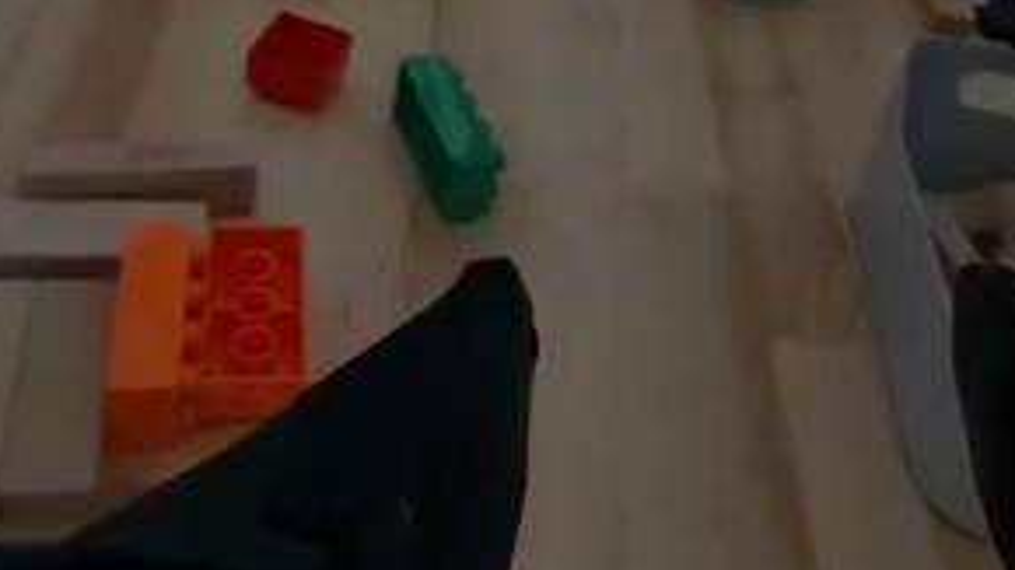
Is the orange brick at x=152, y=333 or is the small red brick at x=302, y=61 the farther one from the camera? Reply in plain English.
Measured from the camera, the farther of the orange brick at x=152, y=333 and the small red brick at x=302, y=61 is the small red brick.
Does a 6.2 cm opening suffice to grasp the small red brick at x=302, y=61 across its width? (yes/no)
yes
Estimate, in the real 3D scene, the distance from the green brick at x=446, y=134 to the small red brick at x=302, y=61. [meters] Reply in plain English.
distance from the green brick at x=446, y=134 to the small red brick at x=302, y=61 is roughly 0.072 m
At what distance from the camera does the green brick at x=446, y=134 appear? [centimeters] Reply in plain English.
From where the picture was taken, the green brick at x=446, y=134 is about 42.8 cm away.
